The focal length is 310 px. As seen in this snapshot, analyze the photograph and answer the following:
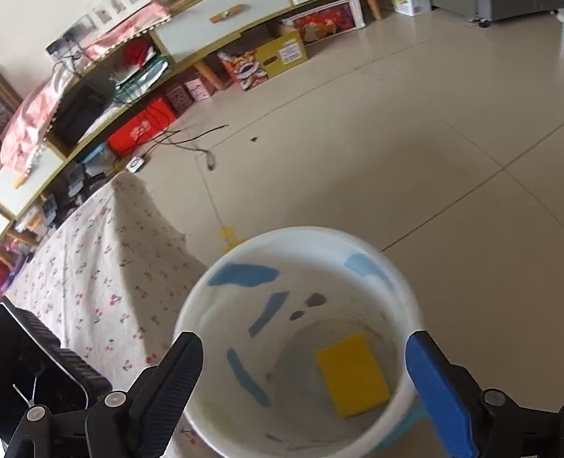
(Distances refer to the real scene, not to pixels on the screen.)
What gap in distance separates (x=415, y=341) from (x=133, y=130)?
1.248m

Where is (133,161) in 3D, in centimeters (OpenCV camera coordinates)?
(-56.1, -26.2, 106.0)

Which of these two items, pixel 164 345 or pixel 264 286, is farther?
pixel 264 286

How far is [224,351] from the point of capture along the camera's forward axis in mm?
276

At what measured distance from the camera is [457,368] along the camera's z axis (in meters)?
0.076

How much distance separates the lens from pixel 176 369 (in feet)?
0.286

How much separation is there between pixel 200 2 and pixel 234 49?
0.796 feet

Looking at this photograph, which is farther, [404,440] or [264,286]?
[404,440]

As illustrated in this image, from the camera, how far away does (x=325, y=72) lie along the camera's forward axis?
3.121ft

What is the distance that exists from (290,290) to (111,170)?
1101 millimetres

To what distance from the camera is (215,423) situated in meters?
0.195

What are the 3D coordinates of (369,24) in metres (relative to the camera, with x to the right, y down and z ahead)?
(0.357, -0.904, 1.103)

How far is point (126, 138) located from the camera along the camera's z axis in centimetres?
108.6

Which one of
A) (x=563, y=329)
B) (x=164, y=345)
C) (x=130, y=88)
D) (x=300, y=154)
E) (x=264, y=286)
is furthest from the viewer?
(x=130, y=88)

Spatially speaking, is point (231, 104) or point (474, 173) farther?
point (231, 104)

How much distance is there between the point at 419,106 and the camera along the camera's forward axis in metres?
0.720

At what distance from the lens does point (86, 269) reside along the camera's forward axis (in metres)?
0.323

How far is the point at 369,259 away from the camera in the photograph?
8.68 inches

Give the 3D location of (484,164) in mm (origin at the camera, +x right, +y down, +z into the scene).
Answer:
(437, -150, 563)

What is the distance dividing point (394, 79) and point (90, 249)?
2.916 ft

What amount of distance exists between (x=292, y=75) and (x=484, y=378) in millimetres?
1044

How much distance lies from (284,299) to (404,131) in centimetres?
56.6

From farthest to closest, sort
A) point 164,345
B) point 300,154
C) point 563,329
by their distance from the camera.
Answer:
1. point 300,154
2. point 563,329
3. point 164,345
